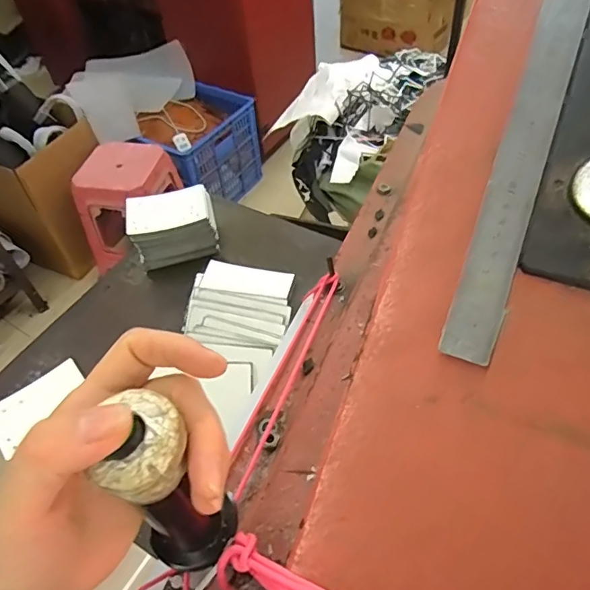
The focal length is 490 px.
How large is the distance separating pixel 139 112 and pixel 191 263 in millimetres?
1702

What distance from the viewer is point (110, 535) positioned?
8.93 inches

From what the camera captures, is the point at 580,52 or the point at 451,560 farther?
the point at 580,52

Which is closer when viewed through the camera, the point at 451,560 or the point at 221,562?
the point at 451,560

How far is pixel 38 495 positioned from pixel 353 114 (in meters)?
1.170

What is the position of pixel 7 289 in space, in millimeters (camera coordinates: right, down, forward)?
(-1009, -18, 1724)

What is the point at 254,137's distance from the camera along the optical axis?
86.24 inches

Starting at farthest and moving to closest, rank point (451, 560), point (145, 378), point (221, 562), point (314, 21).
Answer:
1. point (314, 21)
2. point (221, 562)
3. point (451, 560)
4. point (145, 378)

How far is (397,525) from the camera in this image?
25.1cm

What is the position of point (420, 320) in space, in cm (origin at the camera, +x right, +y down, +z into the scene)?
(6.9, 1.4, 27.1)

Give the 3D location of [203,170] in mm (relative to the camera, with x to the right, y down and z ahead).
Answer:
(-372, -509, 2005)

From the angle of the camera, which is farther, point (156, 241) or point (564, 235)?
point (156, 241)

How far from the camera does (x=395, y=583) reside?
243 millimetres

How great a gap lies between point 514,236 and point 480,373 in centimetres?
7.7

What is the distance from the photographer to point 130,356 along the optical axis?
212mm

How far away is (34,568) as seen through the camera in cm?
19.3

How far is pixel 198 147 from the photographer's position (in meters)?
1.961

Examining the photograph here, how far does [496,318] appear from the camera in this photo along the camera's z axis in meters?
0.257

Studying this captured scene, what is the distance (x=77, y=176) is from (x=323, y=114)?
94.0cm

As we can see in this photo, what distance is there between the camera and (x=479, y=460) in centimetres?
25.1

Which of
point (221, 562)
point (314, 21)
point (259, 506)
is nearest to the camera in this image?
point (221, 562)

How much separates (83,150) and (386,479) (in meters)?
1.852

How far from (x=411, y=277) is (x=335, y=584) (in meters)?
0.166
